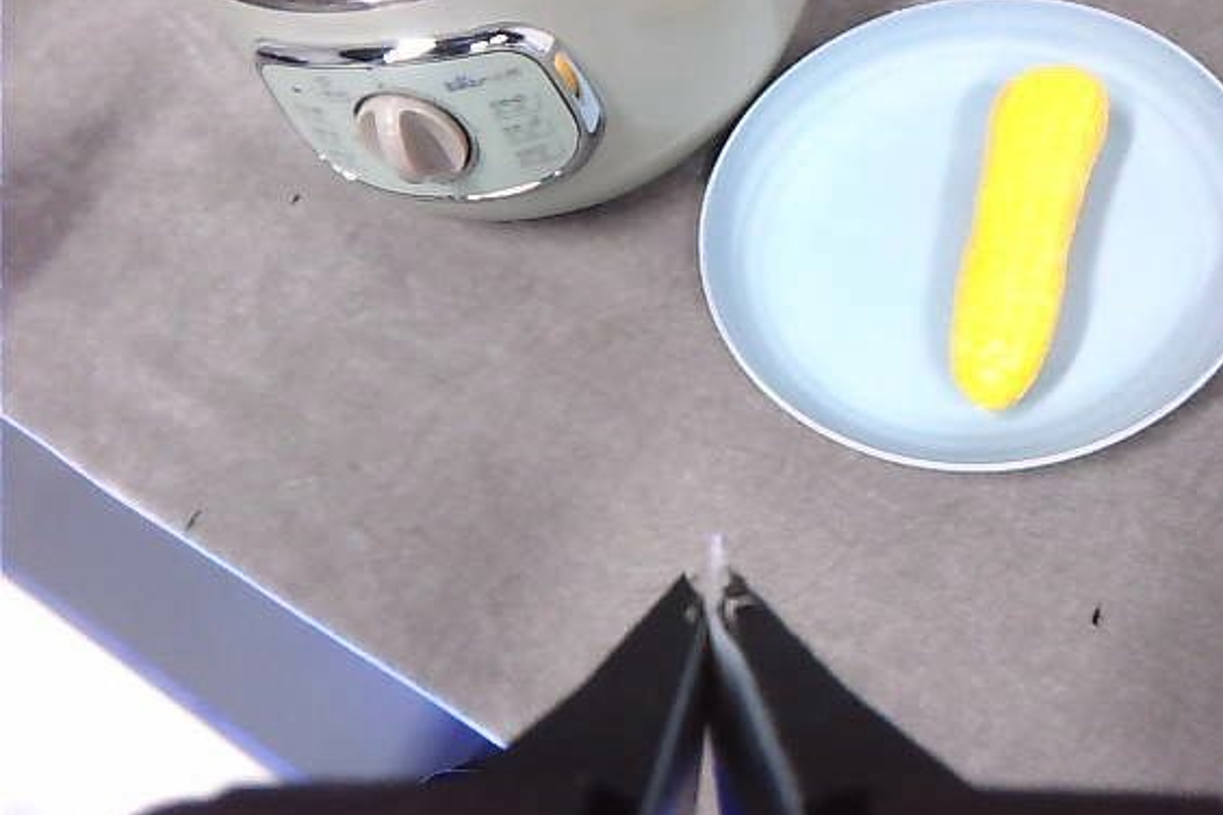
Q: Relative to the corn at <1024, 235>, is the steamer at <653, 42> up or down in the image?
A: up
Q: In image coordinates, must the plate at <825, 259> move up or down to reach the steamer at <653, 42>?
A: up
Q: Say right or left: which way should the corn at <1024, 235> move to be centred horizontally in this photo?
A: left
